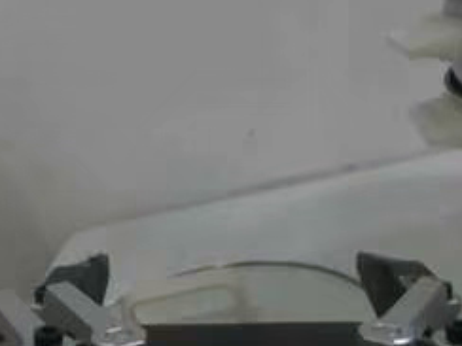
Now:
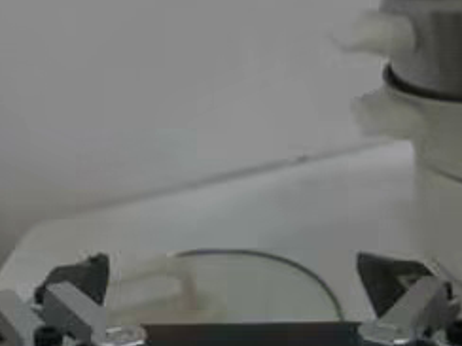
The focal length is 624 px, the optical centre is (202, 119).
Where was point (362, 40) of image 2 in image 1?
[426, 45]
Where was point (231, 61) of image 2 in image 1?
[277, 67]
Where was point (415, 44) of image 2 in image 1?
out of view
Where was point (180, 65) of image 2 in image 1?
[225, 70]
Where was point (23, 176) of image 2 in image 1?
[65, 183]
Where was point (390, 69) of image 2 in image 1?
[453, 75]
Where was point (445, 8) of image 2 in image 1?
out of view
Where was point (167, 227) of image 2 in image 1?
[212, 237]
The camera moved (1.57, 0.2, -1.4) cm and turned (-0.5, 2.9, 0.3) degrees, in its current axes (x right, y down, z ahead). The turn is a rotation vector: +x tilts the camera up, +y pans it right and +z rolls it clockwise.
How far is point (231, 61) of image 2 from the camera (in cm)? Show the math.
Same point in image 1: (277, 67)
Lens distortion: small
With the camera's turn undone = (277, 67) rotated by (0.5, -2.9, -0.3) degrees = (245, 61)
Shift in x = 245 - 231 = 14 px
Pixels from centre = 245 - 202 = 43 px
Depth = (focal length · move right - pixels from centre · move ahead) / shift = (624 · 1.57 - 43 · (-1.4)) / 14 = (979.68 - (-60.2)) / 14 = 1039.88 / 14 = 74.3 cm
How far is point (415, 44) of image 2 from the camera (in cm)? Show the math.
Same point in image 1: out of view, so can't triangulate
Depth by eye ≈ 39.3 cm
